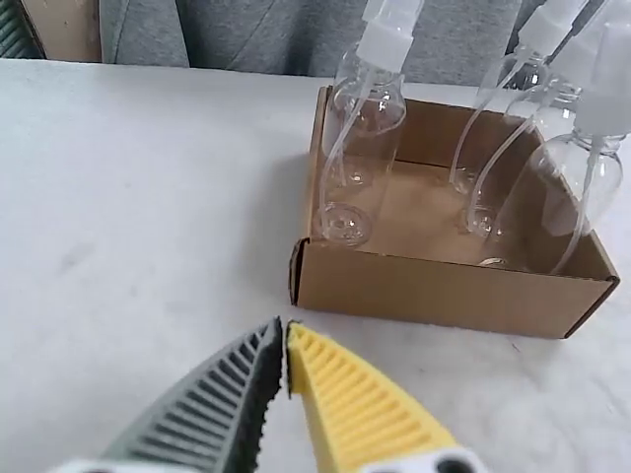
Distance of the surface at (426, 241) from the lens? Answer in centimeters.
approximately 33.9 centimetres
Give me the depth of the cardboard box at (444, 291). Answer in centimeters.
approximately 25.1 centimetres
Tell me how far it is between the cardboard box at (444, 291) and the surface at (425, 152). Answer in centimeters.
approximately 18.2 centimetres
From where this photo was taken, how far away is the surface at (425, 152)? Answer in centimeters.
approximately 39.6 centimetres
Using depth, how far is the surface at (439, 242) from the surface at (5, 364)? Answer in centimeters.
approximately 28.5 centimetres
What's farther from the viewpoint: the surface at (5, 364) or the surface at (93, 121)?
the surface at (93, 121)
Tell me which of the surface at (439, 242) and the surface at (88, 339) sits nearer to the lens.
the surface at (88, 339)
